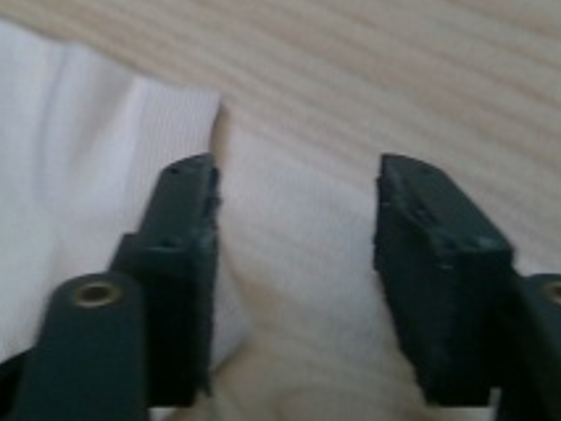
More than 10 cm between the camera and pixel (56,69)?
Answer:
Yes
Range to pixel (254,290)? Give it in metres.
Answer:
0.12 m
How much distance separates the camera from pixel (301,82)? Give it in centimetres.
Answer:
14 cm
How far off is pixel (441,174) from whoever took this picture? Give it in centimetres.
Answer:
9 cm
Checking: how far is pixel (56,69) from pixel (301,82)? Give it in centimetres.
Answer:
7 cm
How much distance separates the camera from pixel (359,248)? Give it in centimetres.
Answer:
12 cm
